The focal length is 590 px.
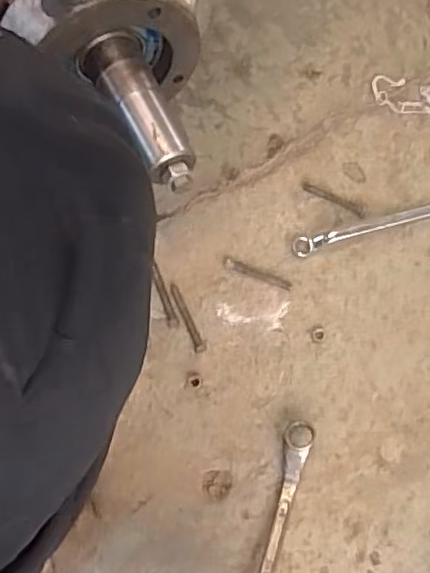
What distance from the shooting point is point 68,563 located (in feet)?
2.057

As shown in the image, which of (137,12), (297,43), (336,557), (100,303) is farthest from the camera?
(297,43)

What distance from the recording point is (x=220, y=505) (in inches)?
25.91

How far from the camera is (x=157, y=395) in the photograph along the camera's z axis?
69.5 centimetres

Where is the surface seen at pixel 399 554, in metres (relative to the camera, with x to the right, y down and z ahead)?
(0.203, 0.293, 0.618)

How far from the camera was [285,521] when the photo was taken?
0.642 m

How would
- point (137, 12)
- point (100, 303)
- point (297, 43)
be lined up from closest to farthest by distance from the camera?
point (100, 303) < point (137, 12) < point (297, 43)

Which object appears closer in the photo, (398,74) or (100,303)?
(100,303)

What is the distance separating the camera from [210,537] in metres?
0.649

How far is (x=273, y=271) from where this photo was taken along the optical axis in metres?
0.711

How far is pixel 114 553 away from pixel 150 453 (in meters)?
0.109

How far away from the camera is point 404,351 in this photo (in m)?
0.668

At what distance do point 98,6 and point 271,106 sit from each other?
349 millimetres

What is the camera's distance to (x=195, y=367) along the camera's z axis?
2.278 feet

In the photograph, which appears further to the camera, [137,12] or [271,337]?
[271,337]

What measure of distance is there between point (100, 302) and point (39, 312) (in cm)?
2.8

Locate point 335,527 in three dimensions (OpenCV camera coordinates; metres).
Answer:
(0.135, 0.267, 0.636)

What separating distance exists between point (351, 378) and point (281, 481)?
14.0cm

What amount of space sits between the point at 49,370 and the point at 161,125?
25.9 cm

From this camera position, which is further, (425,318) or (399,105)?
(399,105)

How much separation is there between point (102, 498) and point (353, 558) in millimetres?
284

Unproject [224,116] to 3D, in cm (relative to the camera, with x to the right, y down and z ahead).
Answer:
(1.6, -21.9, 76.8)

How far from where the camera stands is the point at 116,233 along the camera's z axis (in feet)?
0.967
